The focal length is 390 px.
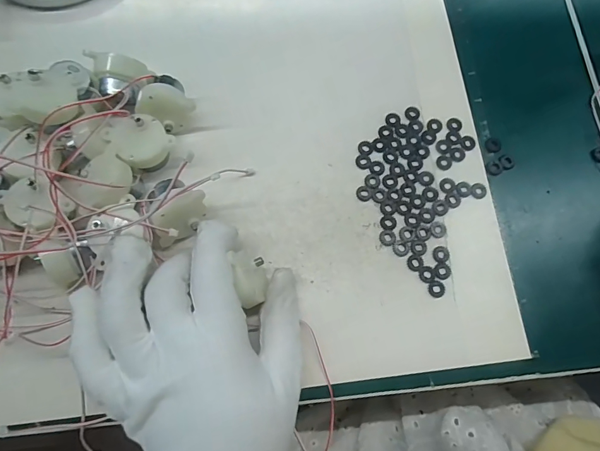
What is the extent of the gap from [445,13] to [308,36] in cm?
10.8

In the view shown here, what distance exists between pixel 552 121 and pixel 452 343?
0.577ft

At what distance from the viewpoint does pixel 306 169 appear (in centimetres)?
26.8

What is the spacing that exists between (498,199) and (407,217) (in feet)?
0.211

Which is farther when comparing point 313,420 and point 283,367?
point 313,420

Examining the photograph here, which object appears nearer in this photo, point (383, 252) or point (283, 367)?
point (283, 367)

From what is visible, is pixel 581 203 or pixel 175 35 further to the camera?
pixel 175 35

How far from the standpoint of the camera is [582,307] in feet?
0.809

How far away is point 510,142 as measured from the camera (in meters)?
0.271

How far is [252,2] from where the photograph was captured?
0.305m

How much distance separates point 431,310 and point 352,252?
6.1 centimetres

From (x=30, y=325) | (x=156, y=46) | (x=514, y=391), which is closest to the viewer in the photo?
(x=30, y=325)

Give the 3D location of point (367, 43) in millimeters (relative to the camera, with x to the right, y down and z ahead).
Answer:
(51, -136, 293)

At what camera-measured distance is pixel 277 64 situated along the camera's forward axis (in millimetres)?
289

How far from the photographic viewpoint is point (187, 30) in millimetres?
296

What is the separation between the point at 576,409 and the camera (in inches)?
14.33

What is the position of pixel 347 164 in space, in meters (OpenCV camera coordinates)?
(0.032, -0.042, 0.267)

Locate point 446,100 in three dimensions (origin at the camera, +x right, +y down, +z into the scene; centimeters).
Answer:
(10.5, -9.0, 28.0)

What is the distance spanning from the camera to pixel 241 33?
0.297 m

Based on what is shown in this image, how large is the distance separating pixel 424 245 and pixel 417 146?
0.231 ft

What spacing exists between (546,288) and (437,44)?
0.190 metres

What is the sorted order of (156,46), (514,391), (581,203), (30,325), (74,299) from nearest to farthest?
(74,299) → (30,325) → (581,203) → (156,46) → (514,391)

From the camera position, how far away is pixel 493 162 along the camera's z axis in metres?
0.268
